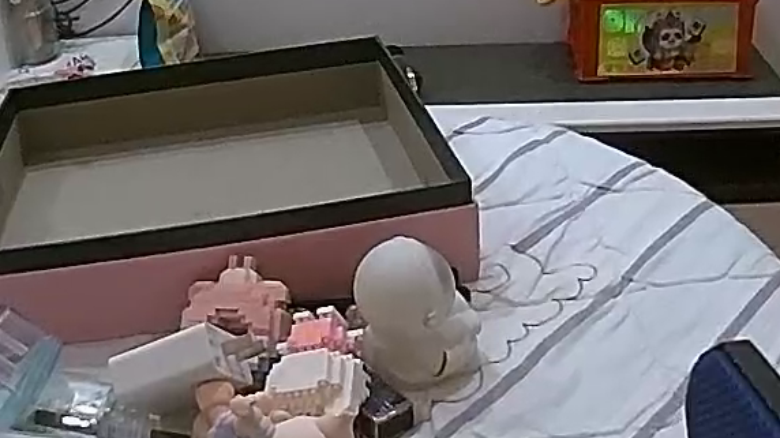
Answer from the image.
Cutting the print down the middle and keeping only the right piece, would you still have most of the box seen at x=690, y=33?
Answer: yes
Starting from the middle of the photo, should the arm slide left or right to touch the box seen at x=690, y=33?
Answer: right
